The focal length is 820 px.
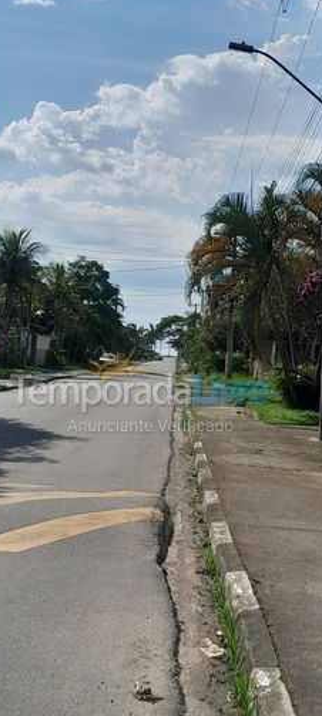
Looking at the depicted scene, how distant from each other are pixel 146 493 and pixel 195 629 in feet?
15.2

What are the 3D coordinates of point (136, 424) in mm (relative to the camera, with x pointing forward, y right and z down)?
(19408, -589, 1574)

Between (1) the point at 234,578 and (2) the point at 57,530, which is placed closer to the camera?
(1) the point at 234,578

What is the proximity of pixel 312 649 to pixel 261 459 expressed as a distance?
870cm

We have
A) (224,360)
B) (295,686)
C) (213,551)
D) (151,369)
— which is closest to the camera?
(295,686)

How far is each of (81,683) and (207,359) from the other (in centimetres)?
4411

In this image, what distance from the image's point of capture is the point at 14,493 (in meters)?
9.53

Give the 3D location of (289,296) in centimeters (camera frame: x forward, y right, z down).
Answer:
(2421, 381, -181)

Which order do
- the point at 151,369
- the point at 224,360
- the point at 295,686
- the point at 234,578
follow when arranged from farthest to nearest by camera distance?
the point at 151,369 > the point at 224,360 > the point at 234,578 > the point at 295,686

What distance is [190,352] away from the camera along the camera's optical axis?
191 ft

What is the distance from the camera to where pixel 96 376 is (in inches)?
1899

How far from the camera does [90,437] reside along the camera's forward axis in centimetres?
1576

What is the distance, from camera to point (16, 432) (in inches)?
621

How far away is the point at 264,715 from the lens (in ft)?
12.8

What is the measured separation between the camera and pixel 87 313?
233ft

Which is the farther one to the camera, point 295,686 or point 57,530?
point 57,530

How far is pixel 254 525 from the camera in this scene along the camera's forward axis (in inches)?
322

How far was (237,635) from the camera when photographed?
5162 millimetres

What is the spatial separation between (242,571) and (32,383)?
30118 millimetres

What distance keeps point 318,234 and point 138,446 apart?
10.7 metres

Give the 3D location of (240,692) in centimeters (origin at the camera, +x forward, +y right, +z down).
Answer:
(453, 43, 181)

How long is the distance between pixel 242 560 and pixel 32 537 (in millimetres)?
1956

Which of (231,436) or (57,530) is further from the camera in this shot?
(231,436)
